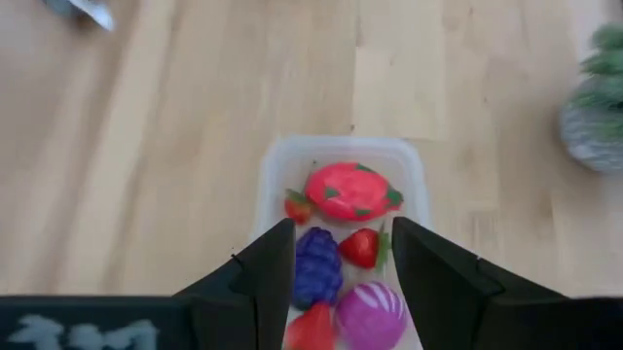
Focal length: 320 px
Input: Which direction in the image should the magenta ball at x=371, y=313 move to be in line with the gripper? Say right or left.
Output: Left
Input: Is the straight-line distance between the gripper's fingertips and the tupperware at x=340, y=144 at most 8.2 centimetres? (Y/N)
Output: N
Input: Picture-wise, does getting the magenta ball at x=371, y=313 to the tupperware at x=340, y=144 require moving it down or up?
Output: Up
